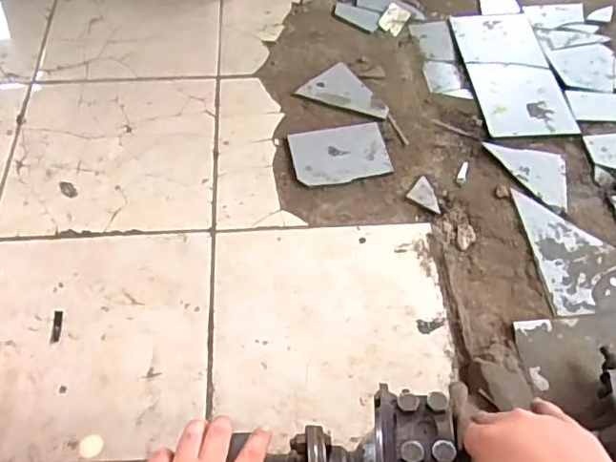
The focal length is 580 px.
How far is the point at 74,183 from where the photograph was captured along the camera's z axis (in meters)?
1.059

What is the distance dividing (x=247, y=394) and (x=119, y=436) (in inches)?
7.64

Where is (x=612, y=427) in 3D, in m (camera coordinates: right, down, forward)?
(0.403, 0.259, 0.762)

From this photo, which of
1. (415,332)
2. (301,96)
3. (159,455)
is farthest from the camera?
(301,96)

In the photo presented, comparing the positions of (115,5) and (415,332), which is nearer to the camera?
(415,332)

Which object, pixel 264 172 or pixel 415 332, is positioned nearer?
pixel 415 332

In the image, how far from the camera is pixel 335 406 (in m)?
0.876

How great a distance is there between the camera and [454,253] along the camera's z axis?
1.017 m

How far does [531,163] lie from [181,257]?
666mm

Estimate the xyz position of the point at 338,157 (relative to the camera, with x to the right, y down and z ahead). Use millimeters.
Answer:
(59, -140, 1096)

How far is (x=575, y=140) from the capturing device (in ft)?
3.653

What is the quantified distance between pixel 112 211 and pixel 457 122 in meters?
0.683

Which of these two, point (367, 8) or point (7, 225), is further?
point (367, 8)

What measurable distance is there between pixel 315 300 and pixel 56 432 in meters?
0.435

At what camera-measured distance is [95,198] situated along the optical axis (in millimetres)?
1049

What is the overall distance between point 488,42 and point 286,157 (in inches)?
20.54

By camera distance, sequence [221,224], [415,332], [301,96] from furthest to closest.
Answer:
1. [301,96]
2. [221,224]
3. [415,332]

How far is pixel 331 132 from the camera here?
1128mm

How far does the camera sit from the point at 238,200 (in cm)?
105.5

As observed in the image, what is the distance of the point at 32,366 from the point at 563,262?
2.894 ft

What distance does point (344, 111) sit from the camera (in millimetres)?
1157

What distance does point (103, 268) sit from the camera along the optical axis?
984 millimetres

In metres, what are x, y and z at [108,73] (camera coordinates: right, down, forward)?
(-0.411, -0.324, 1.185)
